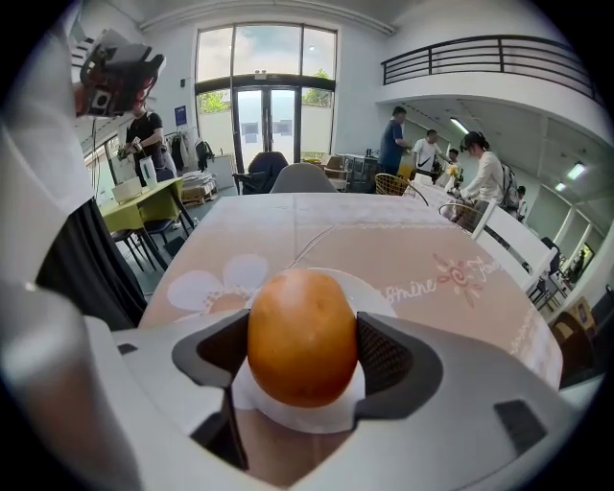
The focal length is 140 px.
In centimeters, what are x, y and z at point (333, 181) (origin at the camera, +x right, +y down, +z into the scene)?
(56.5, -132.2, 300.9)

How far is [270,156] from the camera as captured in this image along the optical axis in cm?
137.2

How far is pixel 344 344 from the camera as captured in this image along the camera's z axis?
76 millimetres

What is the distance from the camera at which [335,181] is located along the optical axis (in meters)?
2.998

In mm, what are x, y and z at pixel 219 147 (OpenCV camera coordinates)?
(-2202, -2360, 2883)

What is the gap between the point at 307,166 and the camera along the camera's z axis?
0.813 meters

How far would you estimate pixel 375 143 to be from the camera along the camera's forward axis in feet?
11.492

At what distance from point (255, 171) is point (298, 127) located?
2.832 m

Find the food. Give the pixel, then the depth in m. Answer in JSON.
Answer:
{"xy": [301, 326], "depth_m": 0.075}

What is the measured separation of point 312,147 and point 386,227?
415.5 cm

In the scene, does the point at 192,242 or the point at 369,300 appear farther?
the point at 192,242

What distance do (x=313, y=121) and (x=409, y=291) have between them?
441.2 cm

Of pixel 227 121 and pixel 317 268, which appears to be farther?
pixel 227 121

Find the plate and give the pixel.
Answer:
(301, 416)

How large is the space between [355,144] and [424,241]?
4317 millimetres

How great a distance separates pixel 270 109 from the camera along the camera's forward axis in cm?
271.9

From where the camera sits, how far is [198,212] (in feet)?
6.678

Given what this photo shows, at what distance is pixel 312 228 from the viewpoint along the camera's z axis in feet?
0.888

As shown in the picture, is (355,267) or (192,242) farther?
(192,242)
